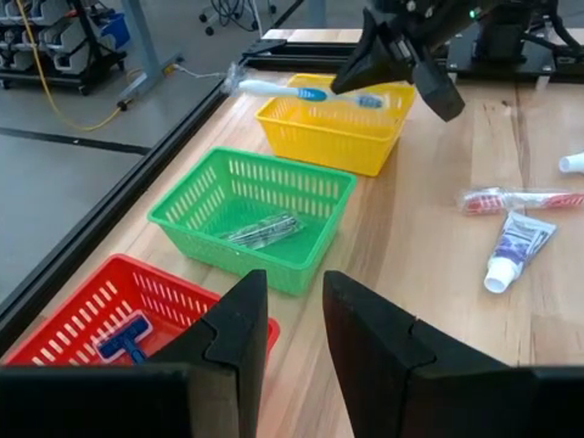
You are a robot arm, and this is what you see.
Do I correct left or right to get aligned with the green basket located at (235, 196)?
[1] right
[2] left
[2] left
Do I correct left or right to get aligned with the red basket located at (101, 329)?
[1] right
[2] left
[2] left
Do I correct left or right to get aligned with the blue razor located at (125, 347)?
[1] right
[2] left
[2] left
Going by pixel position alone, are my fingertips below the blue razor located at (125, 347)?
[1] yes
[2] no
[2] no
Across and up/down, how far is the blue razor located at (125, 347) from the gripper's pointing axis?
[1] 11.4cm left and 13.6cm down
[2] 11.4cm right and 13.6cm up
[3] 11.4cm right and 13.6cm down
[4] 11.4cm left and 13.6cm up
[1] 11.4cm left and 13.6cm down
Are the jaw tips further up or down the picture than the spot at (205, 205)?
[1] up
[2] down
[2] down
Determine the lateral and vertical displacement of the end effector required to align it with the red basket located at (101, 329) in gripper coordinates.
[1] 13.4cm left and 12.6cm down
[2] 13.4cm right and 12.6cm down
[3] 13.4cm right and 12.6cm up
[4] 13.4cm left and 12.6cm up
[1] 13.4cm left and 12.6cm down
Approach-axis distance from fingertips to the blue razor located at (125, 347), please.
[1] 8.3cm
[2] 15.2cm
[2] 15.2cm
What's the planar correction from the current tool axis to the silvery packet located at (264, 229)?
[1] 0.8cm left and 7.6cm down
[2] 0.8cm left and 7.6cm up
[1] 0.8cm left and 7.6cm down
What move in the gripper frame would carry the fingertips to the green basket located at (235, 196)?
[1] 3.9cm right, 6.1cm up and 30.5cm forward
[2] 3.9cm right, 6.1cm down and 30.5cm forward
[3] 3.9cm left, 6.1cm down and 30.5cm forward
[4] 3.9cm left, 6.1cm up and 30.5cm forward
[3] 3.9cm left, 6.1cm down and 30.5cm forward
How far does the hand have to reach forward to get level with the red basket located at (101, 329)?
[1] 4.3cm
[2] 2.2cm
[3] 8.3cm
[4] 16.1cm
[4] 16.1cm
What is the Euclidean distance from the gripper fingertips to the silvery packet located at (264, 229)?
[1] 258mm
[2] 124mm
[1] 258mm
